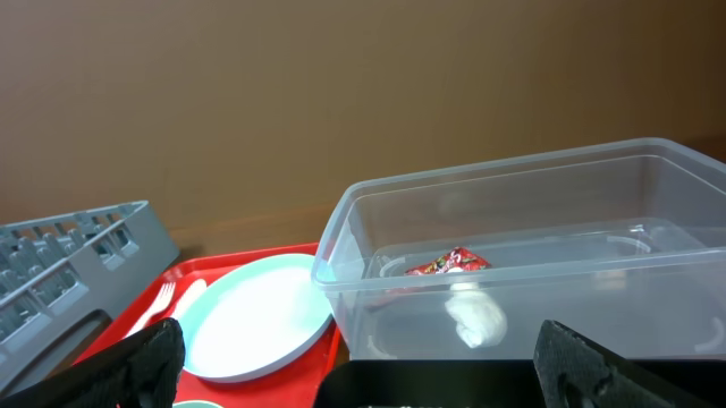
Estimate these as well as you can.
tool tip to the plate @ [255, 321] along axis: 23.3 cm
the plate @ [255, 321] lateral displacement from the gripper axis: left by 11.3 cm
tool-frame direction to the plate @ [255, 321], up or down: down
